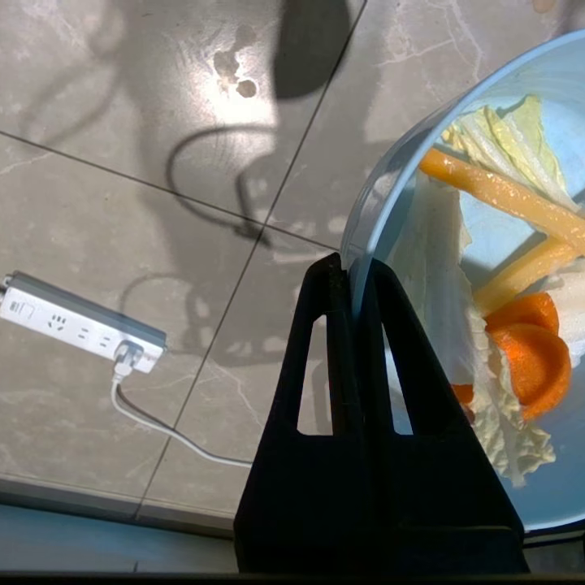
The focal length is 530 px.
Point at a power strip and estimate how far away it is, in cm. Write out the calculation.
Pixel: (41, 307)
Opposite edges: (5, 293), (162, 353)
Size in the image = √((162 - 5)² + (353 - 293)²) = 168 px
True size ≈ 20.9 cm
Depth = focal length · true size / size in the image = 530 · 20.9 / 168 = 65.9 cm
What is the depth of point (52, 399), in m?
0.808
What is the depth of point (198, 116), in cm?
58.1
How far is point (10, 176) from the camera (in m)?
0.602
